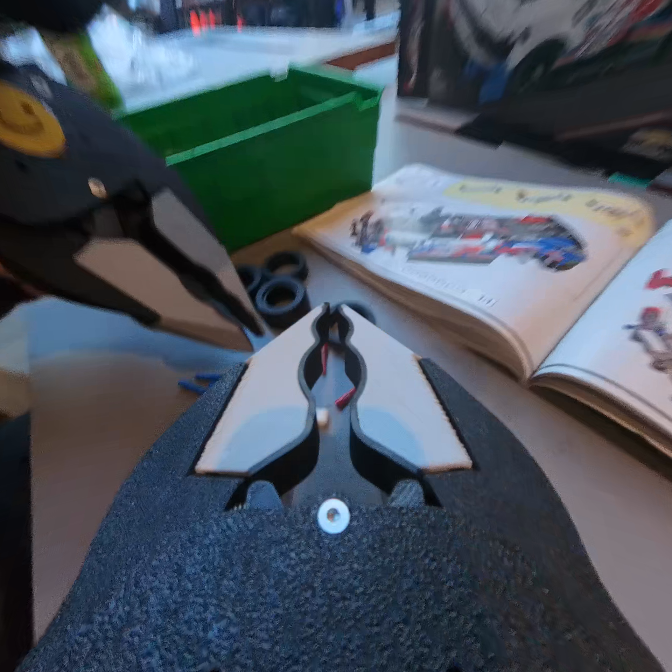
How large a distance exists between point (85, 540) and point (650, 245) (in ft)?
1.38

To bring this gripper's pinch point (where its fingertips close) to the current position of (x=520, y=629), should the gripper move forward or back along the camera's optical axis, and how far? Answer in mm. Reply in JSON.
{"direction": "back", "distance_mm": 113}

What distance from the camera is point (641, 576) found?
0.13 metres

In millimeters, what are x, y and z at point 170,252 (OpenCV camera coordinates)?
(-91, -46, 156)

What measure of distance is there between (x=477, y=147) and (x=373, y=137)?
18.6cm

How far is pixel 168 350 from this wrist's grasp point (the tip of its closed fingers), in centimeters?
16.9

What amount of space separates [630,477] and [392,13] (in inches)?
218.40

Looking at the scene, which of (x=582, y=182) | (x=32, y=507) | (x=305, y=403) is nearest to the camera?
(x=305, y=403)

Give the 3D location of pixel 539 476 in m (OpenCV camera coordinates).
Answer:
(0.045, 0.031, 0.062)

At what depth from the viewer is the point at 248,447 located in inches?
2.69

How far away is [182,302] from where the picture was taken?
5.90 inches

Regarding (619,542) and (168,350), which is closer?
(619,542)

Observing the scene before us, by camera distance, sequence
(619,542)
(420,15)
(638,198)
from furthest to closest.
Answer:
(420,15) > (638,198) > (619,542)

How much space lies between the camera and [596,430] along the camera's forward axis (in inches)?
6.45

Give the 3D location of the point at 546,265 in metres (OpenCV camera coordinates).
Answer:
(0.148, -0.049, 0.198)

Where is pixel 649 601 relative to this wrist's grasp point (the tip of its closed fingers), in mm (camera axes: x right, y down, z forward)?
(136, 129, -31)

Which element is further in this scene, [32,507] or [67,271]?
[32,507]

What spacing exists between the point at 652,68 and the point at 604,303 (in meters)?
0.30

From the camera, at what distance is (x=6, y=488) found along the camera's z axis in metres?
0.28

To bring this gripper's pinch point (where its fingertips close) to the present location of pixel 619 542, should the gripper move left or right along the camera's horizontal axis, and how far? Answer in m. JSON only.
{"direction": "right", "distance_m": 0.136}

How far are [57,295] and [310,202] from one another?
0.828 ft

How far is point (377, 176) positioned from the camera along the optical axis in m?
0.38

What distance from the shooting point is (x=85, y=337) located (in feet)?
0.86

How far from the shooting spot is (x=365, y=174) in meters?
0.33

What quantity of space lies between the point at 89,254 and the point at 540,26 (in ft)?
1.75

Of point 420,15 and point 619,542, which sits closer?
point 619,542

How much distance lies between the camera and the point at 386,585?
43 mm
